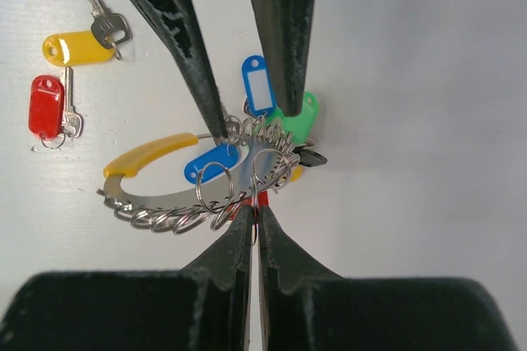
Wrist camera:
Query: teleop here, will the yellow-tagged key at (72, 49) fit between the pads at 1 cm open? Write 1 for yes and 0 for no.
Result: 0
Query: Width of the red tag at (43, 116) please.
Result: 2.3 cm
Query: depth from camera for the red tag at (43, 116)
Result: 23.5 cm
